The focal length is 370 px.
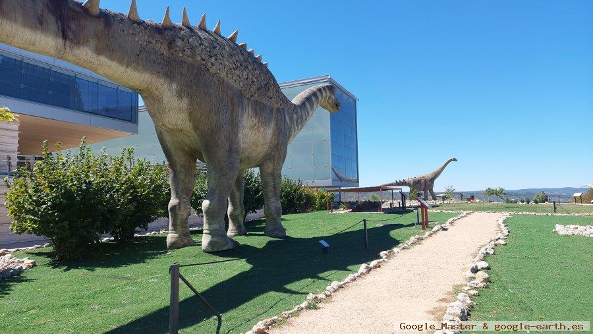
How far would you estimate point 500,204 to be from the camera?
2747cm

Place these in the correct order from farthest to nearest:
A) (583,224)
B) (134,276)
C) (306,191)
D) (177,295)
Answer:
(306,191)
(583,224)
(134,276)
(177,295)

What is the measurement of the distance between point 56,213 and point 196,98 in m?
3.87

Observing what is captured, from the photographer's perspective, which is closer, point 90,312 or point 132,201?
point 90,312

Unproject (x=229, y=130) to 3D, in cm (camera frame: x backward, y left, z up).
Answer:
(-684, 123, 68)

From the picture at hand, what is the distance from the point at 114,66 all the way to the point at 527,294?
6012 mm

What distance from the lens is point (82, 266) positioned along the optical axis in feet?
23.4

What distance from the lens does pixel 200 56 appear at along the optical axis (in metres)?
6.55

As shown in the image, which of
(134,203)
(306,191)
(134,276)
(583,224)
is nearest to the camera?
(134,276)

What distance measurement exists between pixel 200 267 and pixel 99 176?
4.00 m

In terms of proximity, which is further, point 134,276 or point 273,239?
point 273,239

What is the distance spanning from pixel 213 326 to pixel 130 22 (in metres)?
4.44

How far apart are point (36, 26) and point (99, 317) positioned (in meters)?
3.21

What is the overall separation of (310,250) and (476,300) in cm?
390

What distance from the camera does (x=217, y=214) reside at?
22.2 feet

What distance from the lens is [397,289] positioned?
4.93m

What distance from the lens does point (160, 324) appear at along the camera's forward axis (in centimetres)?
384

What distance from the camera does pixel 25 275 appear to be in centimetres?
643

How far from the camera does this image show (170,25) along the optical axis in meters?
6.32

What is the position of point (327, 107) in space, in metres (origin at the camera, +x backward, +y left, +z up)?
(-12.09, -1.01, 1.92)

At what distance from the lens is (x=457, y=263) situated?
6.38 metres

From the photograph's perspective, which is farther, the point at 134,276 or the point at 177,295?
the point at 134,276

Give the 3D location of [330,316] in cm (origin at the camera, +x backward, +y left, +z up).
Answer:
(-396, -36, -159)
